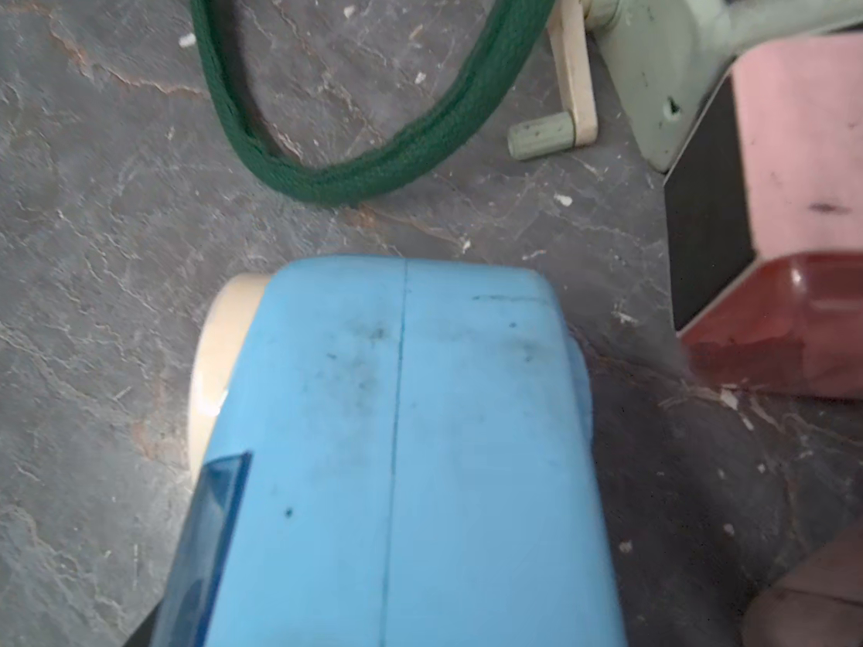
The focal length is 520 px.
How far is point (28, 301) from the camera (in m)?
0.20
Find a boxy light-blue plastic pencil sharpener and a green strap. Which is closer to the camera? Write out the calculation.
Boxy light-blue plastic pencil sharpener: at (390, 635), depth ~ 5.9 cm
Green strap: at (504, 49), depth ~ 14.5 cm
Compare the depths: 5.9 < 14.5
Closer: boxy light-blue plastic pencil sharpener
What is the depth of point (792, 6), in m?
0.12
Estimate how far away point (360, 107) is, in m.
0.20
